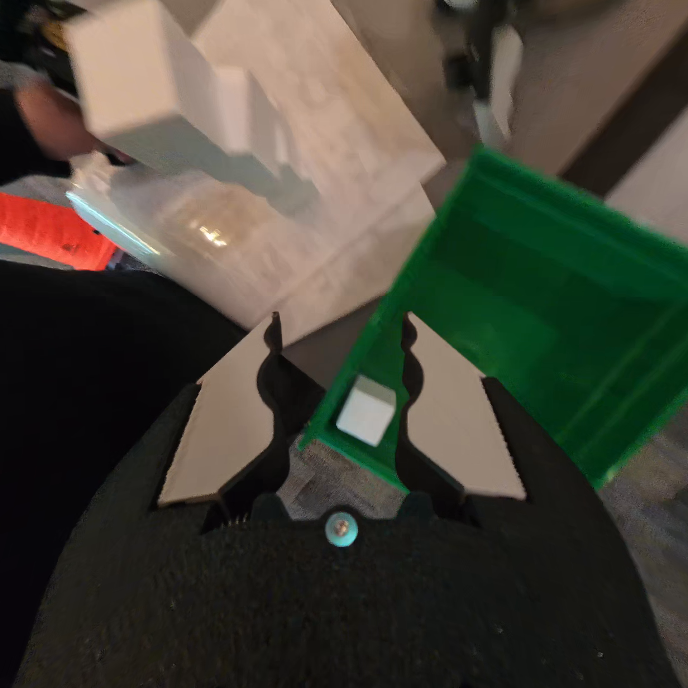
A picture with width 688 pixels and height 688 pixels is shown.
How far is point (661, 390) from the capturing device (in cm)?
20.9

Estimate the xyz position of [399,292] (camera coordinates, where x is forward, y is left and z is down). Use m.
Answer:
(0.264, -0.051, -0.047)

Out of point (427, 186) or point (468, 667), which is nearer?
point (468, 667)

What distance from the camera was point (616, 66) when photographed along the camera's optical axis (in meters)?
0.25

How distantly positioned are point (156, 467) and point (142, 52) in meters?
0.18

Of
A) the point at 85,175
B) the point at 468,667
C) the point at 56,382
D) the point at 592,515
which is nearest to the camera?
the point at 468,667

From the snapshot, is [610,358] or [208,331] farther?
[208,331]

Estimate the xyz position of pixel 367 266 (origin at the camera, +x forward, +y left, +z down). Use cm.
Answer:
(32.2, -2.6, -8.6)

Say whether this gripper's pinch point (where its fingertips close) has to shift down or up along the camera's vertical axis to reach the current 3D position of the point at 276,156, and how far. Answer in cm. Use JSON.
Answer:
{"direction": "up", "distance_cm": 12.9}

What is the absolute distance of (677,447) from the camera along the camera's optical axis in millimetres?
985

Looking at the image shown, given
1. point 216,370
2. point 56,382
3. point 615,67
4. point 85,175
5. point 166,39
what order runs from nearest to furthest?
point 216,370, point 166,39, point 56,382, point 615,67, point 85,175

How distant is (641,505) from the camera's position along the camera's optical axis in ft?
3.42

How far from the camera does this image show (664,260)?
0.657 feet

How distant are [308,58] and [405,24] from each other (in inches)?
3.87

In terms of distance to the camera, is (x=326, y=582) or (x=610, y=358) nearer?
(x=326, y=582)

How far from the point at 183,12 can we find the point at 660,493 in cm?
172.5

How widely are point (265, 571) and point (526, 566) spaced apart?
0.139 feet

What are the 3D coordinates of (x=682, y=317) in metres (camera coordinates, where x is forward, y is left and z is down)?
(0.219, -0.257, -0.020)

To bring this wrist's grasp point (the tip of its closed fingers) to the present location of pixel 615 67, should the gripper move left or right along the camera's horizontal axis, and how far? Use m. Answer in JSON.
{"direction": "right", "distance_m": 0.235}

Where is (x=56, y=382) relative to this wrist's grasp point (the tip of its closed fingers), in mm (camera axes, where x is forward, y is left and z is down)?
(43, 195, 40)

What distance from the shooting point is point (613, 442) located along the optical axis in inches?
8.75

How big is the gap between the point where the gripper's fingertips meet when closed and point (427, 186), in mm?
224

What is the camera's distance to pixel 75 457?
183 millimetres

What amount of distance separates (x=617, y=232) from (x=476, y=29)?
17.3 cm

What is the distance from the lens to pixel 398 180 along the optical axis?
0.30 meters

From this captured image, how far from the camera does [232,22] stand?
12.02 inches

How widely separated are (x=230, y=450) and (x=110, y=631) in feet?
0.11
